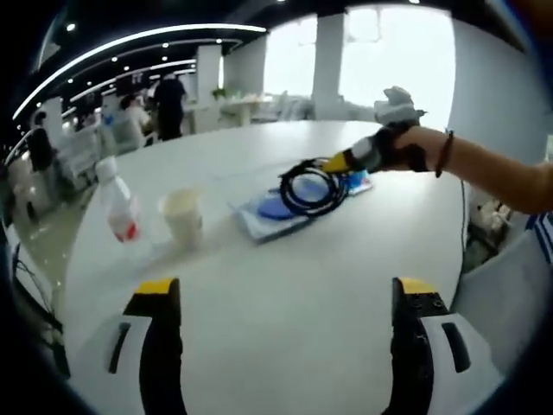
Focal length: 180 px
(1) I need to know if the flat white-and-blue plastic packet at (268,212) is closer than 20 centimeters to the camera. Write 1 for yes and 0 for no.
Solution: 0
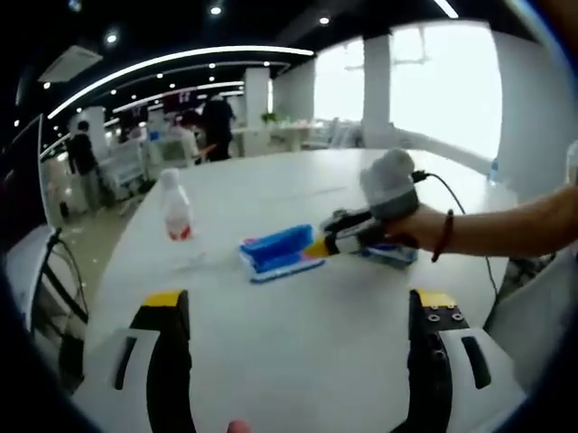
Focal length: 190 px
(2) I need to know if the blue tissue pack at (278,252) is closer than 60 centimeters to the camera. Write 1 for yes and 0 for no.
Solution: 1
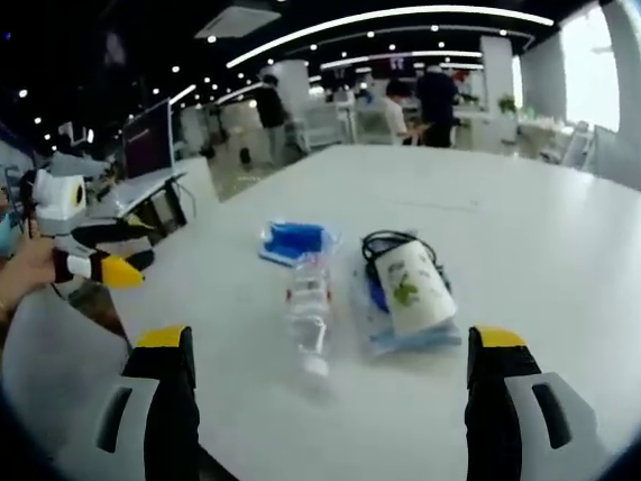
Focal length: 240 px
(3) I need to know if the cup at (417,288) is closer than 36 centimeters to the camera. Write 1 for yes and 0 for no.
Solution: 1
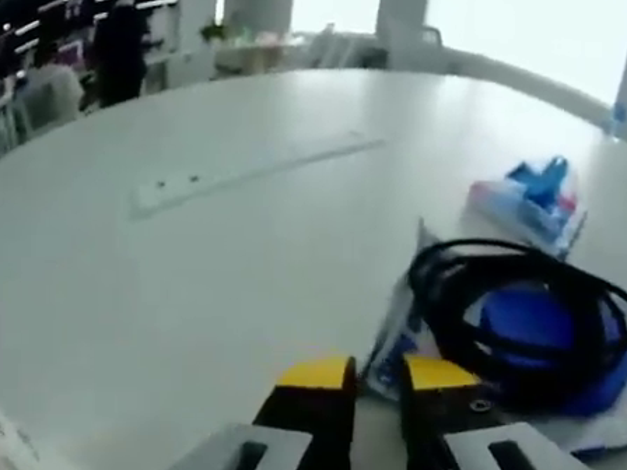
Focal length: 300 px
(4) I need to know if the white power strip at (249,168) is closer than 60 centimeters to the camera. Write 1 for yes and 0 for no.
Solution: 1
